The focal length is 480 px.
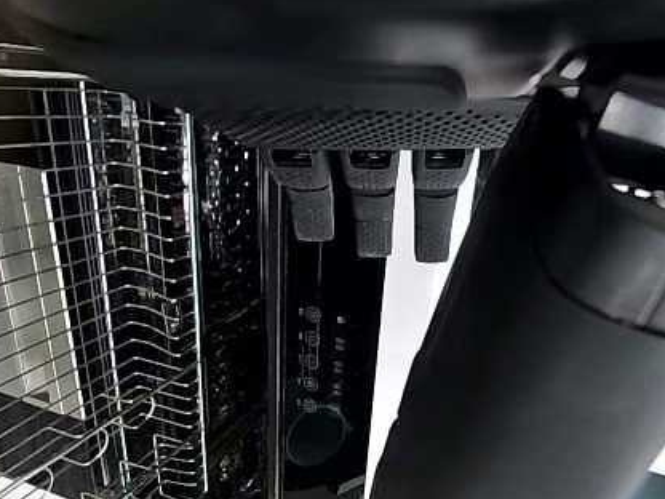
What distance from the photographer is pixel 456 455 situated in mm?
80

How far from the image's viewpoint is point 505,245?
65 mm

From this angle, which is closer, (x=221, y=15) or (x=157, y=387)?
(x=221, y=15)

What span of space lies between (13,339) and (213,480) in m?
0.281

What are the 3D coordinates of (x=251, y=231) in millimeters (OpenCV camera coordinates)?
(-77, -18, 495)

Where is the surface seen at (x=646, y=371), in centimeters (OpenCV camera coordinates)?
(4.2, 1.6, 5.9)

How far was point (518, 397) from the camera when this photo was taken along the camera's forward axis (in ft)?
0.228

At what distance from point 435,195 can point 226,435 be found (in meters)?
0.506

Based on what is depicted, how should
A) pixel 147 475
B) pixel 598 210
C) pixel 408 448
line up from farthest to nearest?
pixel 147 475, pixel 408 448, pixel 598 210

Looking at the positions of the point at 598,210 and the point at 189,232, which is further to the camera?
the point at 189,232

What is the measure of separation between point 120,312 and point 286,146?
1.698 feet

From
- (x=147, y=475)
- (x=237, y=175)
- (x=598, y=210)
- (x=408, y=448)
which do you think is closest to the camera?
(x=598, y=210)

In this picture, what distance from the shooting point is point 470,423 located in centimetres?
7.6

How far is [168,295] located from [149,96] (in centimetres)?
49.9

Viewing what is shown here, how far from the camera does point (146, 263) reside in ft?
1.780

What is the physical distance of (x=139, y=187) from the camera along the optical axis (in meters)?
0.515

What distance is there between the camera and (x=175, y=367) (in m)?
0.573

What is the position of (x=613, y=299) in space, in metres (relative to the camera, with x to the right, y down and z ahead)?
(0.035, 0.006, 0.056)

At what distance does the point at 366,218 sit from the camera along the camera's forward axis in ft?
0.592

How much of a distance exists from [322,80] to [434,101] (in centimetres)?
1.5

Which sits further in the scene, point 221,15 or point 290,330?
point 290,330

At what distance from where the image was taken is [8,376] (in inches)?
25.62

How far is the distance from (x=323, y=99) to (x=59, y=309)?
60.2 cm
